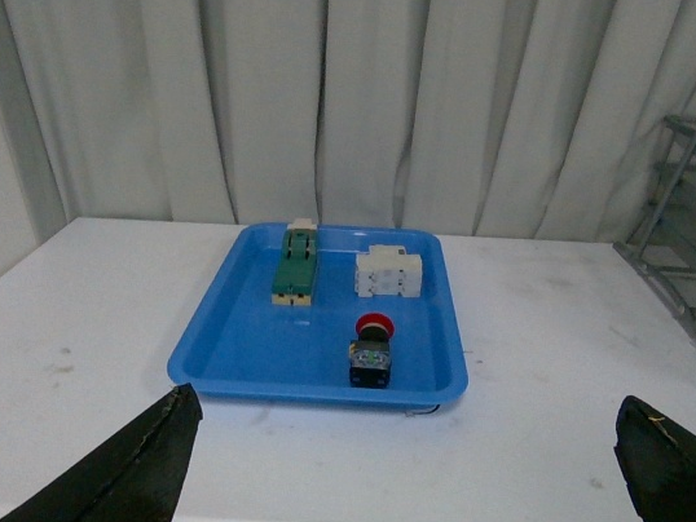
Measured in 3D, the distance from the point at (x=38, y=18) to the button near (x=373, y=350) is 0.56 metres.
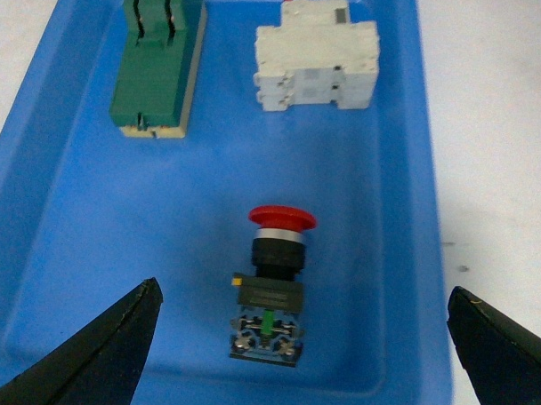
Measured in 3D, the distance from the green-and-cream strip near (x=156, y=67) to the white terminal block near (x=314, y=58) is 0.10 metres.
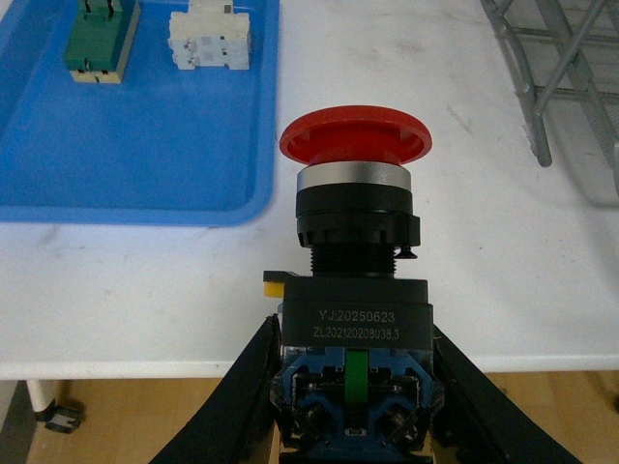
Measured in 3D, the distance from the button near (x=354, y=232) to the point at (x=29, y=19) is 0.47 metres.
